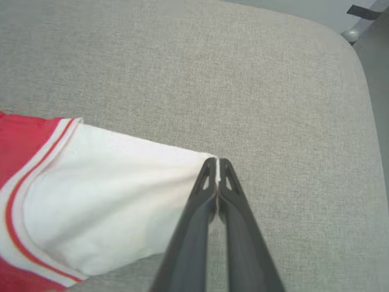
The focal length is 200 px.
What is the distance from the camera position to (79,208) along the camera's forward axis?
15.1 centimetres

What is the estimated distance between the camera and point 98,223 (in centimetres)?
15.1

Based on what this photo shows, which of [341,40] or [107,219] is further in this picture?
[341,40]

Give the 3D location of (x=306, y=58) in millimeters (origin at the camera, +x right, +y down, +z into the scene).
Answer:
(140, -110, 236)

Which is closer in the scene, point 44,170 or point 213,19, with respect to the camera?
point 44,170

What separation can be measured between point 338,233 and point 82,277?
217 mm

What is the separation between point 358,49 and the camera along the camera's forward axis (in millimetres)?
720

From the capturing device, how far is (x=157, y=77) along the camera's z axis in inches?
8.16

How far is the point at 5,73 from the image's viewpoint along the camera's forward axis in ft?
0.659

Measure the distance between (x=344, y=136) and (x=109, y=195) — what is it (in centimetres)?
24.1

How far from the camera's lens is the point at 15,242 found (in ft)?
0.484

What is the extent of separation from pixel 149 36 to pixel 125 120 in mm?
107

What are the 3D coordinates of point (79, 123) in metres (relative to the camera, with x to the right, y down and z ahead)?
(-0.099, -0.019, 0.179)

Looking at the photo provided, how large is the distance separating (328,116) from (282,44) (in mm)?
106

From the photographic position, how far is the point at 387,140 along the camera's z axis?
58.7cm

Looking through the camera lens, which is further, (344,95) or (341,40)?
(341,40)

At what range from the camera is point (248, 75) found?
21.7cm

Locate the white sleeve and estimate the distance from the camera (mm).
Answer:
[113,194], 154 mm
